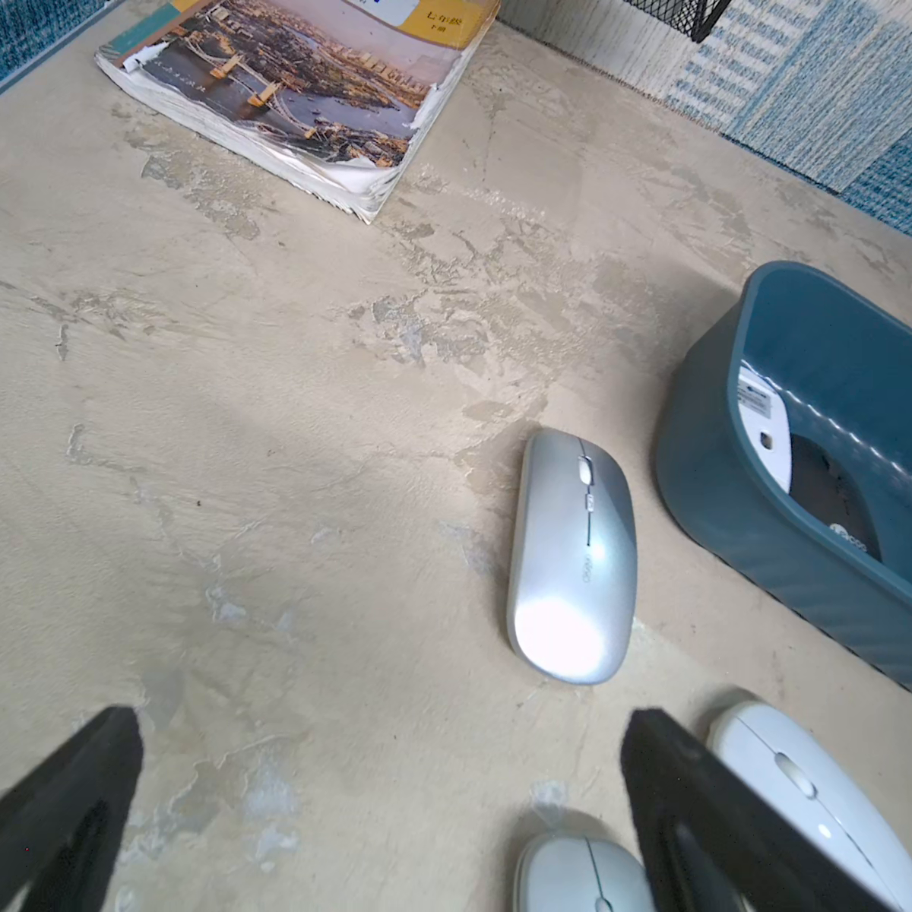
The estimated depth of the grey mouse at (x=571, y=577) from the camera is 21 cm.
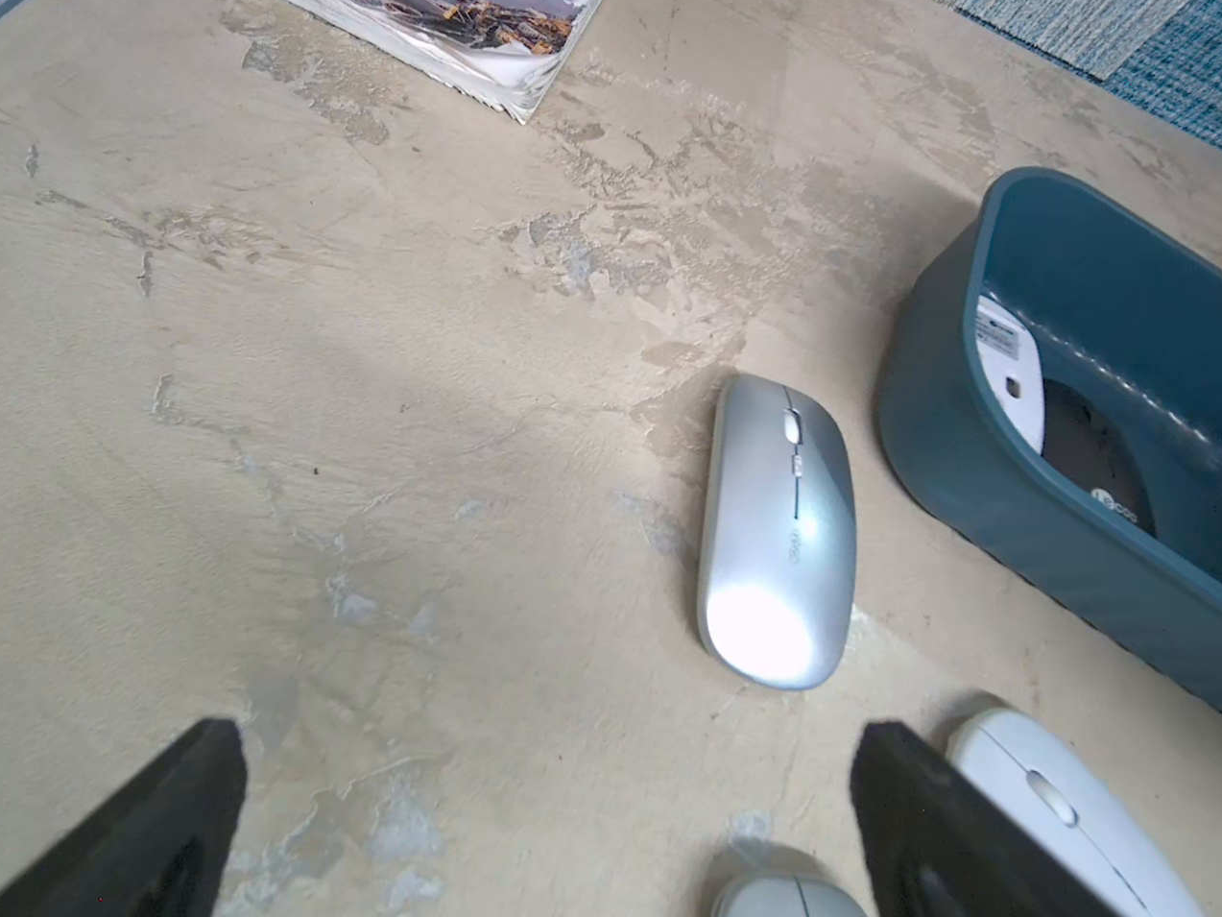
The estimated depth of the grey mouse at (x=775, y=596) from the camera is 21 cm.
